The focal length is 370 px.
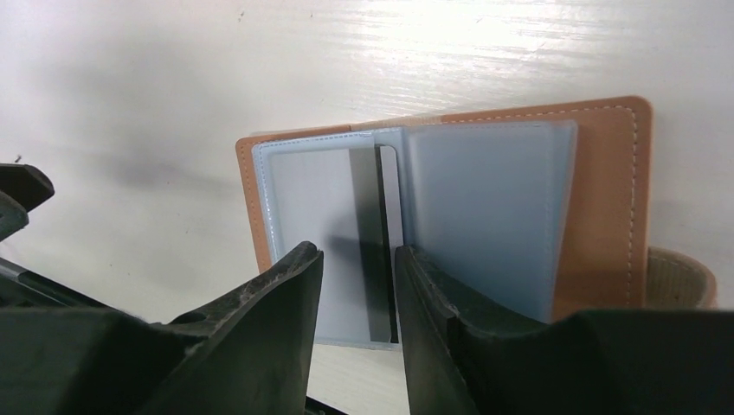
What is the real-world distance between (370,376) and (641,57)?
17.2 centimetres

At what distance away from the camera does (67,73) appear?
0.740 feet

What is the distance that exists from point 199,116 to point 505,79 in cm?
14.7

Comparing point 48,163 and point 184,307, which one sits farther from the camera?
point 48,163

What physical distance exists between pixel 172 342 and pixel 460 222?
0.110 m

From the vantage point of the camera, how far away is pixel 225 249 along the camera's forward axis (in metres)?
0.208

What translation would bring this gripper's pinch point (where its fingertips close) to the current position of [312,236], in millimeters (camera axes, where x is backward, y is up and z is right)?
(-17, 5, -20)

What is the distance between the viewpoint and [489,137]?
12.5 cm

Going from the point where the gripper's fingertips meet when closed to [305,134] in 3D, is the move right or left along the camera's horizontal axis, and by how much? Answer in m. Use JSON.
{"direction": "left", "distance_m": 0.024}

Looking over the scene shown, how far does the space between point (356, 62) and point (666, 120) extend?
107 mm

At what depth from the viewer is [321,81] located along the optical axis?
0.515 ft

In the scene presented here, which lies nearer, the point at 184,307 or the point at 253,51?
the point at 253,51

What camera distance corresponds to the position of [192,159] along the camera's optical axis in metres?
0.200

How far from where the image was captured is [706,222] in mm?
115

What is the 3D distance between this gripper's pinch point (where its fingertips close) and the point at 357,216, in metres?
0.015

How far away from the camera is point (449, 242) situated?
0.140 meters

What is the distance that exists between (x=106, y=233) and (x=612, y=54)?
295mm

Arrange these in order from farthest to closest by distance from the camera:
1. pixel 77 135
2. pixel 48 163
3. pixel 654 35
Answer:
pixel 48 163 > pixel 77 135 > pixel 654 35

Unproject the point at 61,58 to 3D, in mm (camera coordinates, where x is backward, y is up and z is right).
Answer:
(-224, 90, -183)

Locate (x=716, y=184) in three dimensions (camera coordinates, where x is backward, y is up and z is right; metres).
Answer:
(-0.111, 0.006, 0.106)

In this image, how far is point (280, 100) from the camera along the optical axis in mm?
168

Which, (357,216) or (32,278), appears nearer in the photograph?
(357,216)

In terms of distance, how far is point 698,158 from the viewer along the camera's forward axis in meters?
0.112

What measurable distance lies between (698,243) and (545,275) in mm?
46

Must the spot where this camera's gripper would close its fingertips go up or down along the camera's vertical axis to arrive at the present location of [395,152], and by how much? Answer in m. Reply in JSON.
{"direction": "up", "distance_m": 0.038}

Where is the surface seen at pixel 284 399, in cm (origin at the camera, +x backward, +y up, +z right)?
(-9.0, -4.7, -1.9)

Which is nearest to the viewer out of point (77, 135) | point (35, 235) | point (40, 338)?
point (40, 338)
